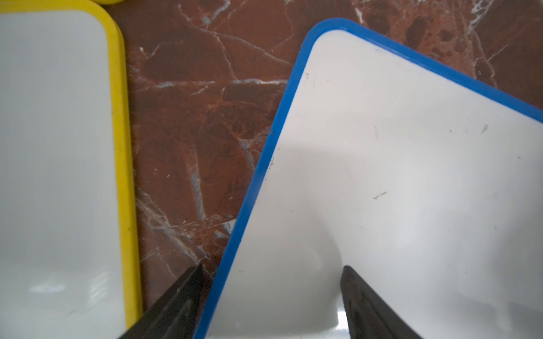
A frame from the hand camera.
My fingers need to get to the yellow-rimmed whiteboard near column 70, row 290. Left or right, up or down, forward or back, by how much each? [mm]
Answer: 96 mm to the left, 2 mm down and 6 mm back
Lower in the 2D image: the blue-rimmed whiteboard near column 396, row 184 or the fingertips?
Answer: The fingertips
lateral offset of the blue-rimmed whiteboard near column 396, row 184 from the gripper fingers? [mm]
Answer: 68 mm to the right
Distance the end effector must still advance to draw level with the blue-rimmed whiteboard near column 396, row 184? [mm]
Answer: Around 26 mm
